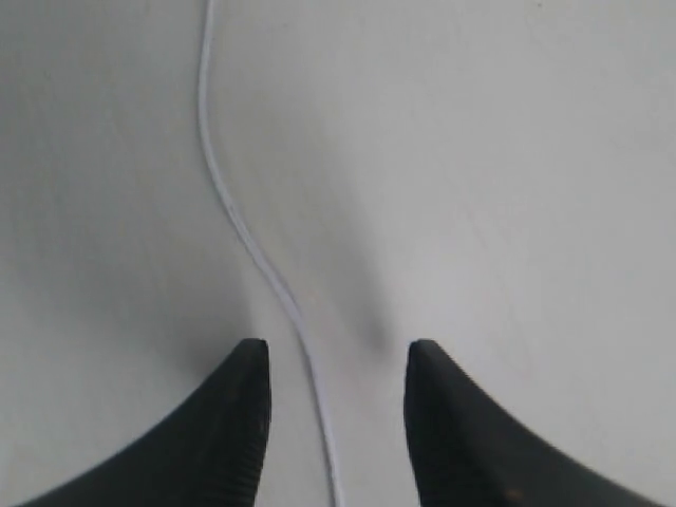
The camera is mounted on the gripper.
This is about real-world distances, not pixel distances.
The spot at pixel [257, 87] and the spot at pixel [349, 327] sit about 3.0 inches from each other.
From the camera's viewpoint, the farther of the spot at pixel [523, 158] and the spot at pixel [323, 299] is the spot at pixel [523, 158].
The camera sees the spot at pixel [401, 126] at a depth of 6.5 inches.
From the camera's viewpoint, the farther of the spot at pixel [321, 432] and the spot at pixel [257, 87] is the spot at pixel [257, 87].
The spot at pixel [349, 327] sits 5.7 inches from the camera.
